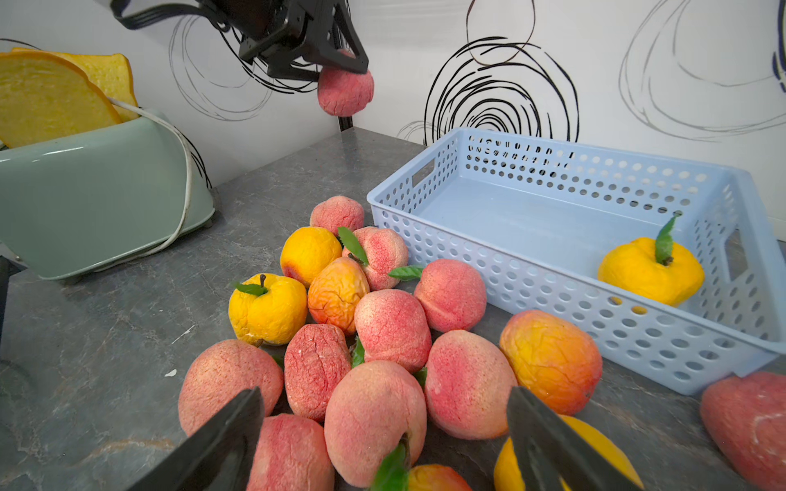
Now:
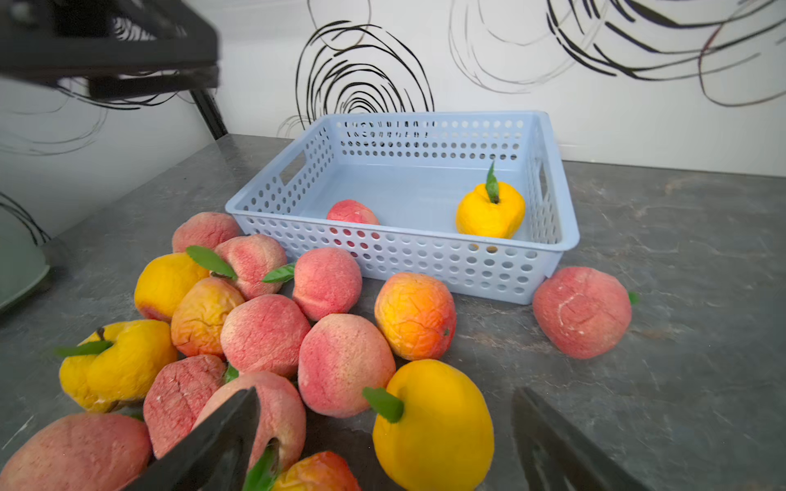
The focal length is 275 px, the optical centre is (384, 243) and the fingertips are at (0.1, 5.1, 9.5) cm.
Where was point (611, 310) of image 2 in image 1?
out of view
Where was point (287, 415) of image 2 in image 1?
[419, 416]
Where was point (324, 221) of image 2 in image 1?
[462, 235]
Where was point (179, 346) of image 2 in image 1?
[312, 310]
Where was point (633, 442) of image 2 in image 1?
out of view
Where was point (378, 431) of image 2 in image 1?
[506, 470]
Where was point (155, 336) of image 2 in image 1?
[298, 295]
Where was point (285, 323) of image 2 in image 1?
[416, 323]
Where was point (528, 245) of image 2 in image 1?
[725, 331]
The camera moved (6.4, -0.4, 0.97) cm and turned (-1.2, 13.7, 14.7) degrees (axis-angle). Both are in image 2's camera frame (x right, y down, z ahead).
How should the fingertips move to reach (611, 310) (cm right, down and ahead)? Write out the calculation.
In image 1: out of view, so can't triangulate
Depth: about 19.9 cm
Right of the camera: about 16.5 cm
Down from the camera: about 4.5 cm
From the fingertips = (right, down, depth) - fingertips = (16.5, 4.5, 19.9) - (0.1, 5.1, 9.5) = (16.4, -0.6, 10.4) cm
Would the fingertips close on that exact spot? no
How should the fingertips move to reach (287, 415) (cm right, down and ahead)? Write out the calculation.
In image 1: (419, 416)
Lens distortion: small
Without the rotation = (419, 416) rotated by (1.2, -13.7, -14.7) degrees = (394, 399)
Parallax in x = 394 - 287 = 107 px
Pixels from centre = 394 - 384 = 10 px
Depth = (focal length * move right - pixels from centre * move ahead) / parallax = (275 * 6.4 - 10 * 0.97) / 107 = (1760 - 9.7) / 107 = 1750.3 / 107 = 16.4 cm
Right of the camera: about -5.8 cm
Down from the camera: about 9.6 cm
From the fingertips = (right, down, depth) - fingertips = (-5.8, 9.6, 16.4) - (0.1, 5.1, 9.5) = (-5.9, 4.5, 6.9) cm
Would the fingertips close on that exact spot? no
